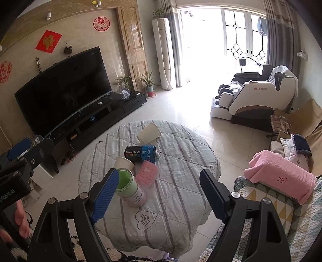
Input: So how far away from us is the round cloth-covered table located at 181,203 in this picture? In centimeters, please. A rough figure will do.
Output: 33
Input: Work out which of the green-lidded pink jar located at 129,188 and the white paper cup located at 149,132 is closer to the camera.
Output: green-lidded pink jar
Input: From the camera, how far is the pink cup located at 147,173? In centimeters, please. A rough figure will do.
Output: 37
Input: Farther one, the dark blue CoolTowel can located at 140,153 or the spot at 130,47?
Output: spot at 130,47
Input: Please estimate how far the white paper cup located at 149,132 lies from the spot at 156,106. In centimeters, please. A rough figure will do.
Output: 180
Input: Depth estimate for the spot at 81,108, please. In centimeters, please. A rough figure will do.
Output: 160
